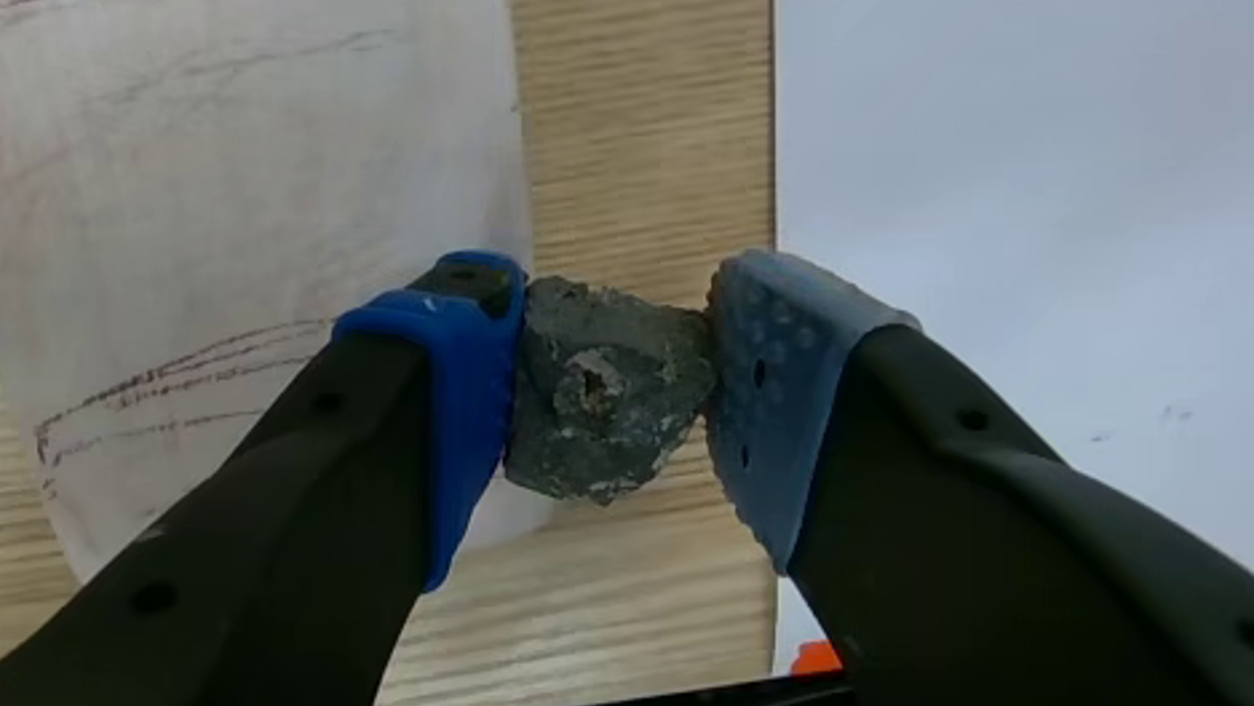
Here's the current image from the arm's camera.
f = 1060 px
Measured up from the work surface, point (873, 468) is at four centimetres.
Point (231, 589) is six centimetres above the work surface.
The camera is twelve centimetres above the work surface.
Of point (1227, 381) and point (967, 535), point (967, 535) is higher.
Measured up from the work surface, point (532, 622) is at zero centimetres.
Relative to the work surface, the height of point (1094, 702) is seven centimetres.
